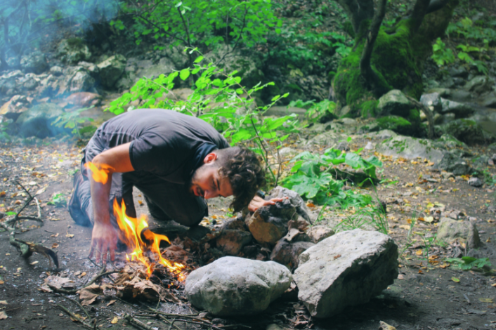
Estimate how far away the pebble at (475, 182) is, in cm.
403.5
